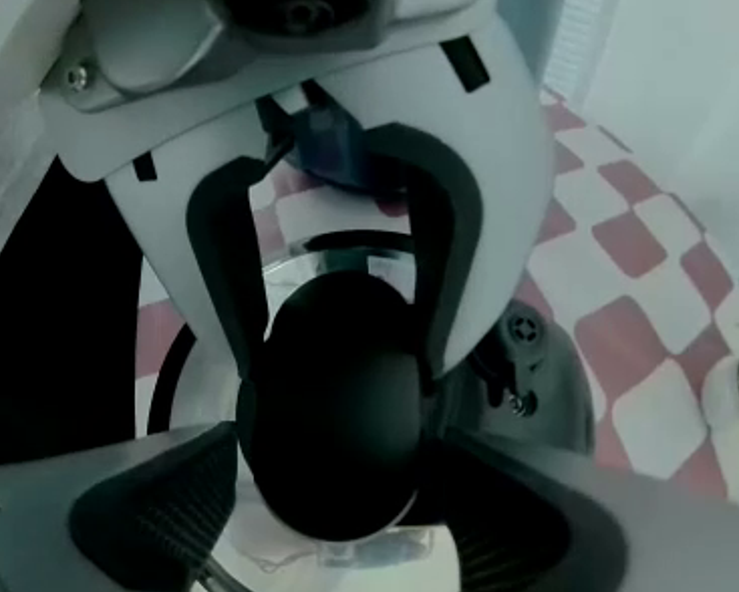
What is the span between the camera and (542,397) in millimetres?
124

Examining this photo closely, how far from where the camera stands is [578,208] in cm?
26.3

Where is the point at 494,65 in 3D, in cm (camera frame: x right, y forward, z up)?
(3.2, 6.3, 5.6)

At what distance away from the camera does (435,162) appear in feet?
0.259

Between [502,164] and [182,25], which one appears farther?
[502,164]

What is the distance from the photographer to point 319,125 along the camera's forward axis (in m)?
0.206

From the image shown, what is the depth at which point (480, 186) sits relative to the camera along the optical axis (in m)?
0.081

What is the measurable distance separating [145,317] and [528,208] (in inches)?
10.35

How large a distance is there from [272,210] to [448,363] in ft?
0.732

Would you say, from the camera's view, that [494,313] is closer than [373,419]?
No

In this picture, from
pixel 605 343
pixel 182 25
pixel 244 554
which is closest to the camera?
pixel 182 25

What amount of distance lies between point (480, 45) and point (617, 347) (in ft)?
0.757

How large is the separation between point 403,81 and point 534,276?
206 millimetres

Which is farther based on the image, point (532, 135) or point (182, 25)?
point (532, 135)

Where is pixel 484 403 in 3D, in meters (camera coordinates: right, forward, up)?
(0.049, 0.124, -0.045)

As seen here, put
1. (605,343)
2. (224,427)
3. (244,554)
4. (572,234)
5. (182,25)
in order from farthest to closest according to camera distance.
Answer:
1. (572,234)
2. (605,343)
3. (244,554)
4. (224,427)
5. (182,25)

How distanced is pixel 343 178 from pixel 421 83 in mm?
188

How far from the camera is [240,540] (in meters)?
0.133

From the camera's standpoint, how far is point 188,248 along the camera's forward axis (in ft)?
0.295

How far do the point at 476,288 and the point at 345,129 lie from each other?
16.4 centimetres

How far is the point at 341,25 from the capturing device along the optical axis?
4.7 cm

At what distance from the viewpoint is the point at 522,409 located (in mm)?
122

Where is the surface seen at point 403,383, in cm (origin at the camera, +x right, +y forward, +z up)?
(0.9, 7.7, -2.2)
